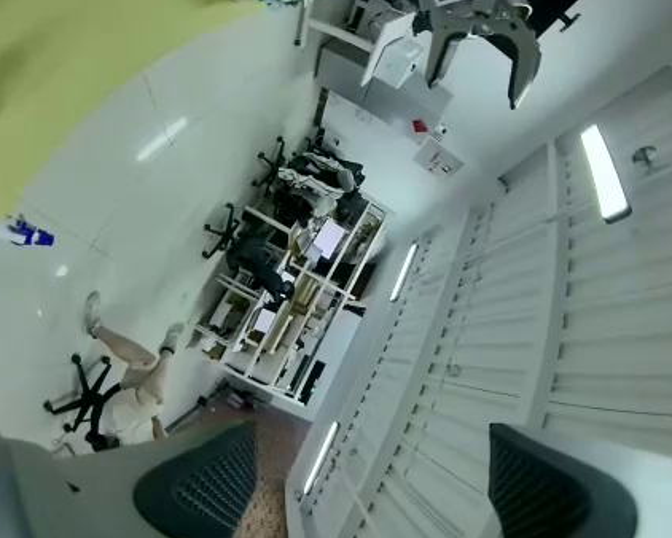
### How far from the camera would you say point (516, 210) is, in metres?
2.45

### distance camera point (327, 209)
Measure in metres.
2.99

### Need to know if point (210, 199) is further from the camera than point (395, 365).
no

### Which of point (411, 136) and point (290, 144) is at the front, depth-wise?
point (411, 136)

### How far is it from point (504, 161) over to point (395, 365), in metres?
3.23

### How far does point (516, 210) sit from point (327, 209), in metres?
2.33

